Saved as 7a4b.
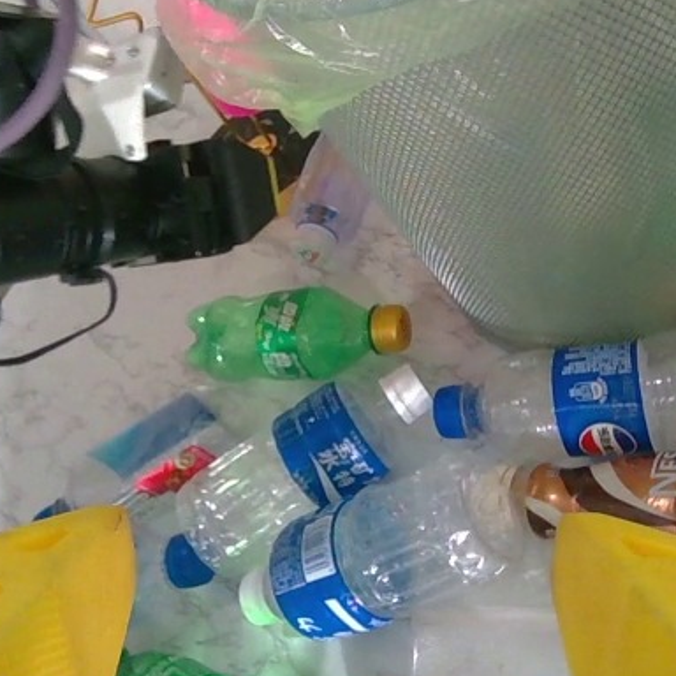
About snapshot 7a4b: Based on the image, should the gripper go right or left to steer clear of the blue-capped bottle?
left
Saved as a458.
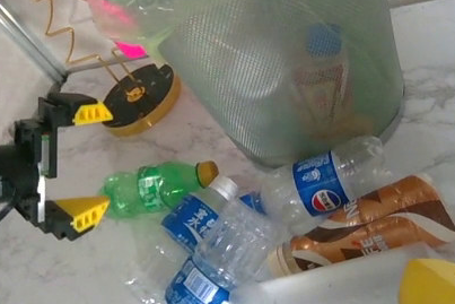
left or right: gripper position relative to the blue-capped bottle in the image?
left
